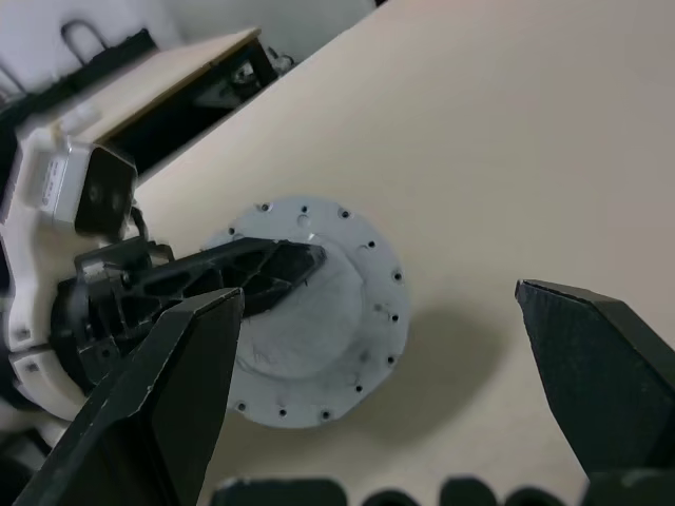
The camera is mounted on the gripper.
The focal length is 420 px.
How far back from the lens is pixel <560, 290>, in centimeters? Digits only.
8.7
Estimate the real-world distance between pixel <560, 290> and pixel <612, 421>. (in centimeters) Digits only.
2.7
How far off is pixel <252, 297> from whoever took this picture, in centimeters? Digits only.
15.9
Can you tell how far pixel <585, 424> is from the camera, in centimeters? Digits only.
7.5
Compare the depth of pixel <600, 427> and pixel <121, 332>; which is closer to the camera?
pixel <600, 427>
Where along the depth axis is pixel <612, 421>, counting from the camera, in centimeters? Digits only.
6.9
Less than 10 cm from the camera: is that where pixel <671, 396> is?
yes
